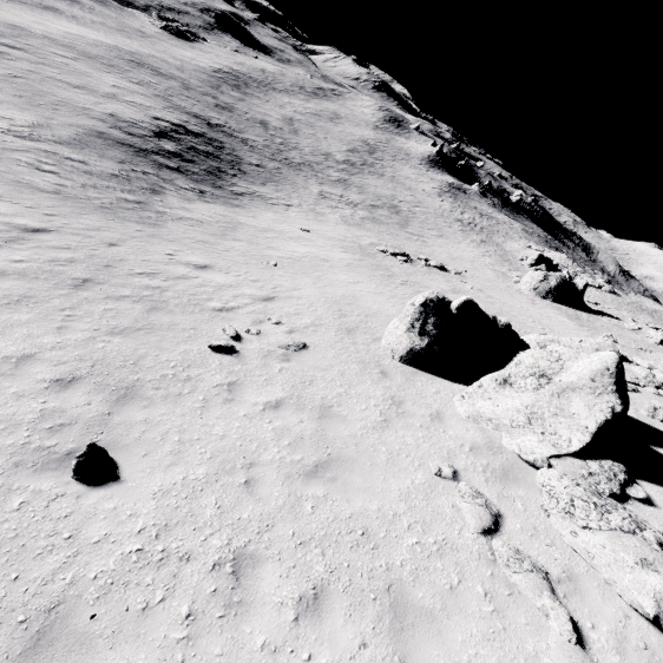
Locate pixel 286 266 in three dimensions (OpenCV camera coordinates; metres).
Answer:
(-2.31, -3.30, 19.04)

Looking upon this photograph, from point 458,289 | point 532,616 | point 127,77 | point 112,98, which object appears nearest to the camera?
point 532,616

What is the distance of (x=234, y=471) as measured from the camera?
6.58 meters

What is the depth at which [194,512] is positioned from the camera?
5.66 m

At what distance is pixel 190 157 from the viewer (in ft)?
104

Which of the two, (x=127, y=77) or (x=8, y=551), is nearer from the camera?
(x=8, y=551)

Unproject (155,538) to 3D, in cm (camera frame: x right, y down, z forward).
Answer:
(-248, 291, 516)

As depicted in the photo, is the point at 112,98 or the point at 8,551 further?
the point at 112,98

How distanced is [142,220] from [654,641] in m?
20.3

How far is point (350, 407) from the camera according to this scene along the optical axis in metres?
9.24

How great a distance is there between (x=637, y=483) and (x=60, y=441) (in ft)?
39.3

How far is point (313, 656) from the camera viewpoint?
174 inches

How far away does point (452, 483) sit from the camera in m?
7.62

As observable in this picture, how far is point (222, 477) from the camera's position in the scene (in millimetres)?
6392

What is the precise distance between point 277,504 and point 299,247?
19.3m

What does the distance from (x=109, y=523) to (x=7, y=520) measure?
3.99 ft

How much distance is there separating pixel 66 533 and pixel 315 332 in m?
8.82

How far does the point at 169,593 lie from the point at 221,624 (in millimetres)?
763

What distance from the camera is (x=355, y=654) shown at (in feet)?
14.9

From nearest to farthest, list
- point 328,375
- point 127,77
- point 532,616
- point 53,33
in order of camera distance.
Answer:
point 532,616 → point 328,375 → point 127,77 → point 53,33

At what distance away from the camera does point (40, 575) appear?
439cm

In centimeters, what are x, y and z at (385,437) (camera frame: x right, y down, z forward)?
(120, 237, 848)

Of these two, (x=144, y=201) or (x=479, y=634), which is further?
(x=144, y=201)
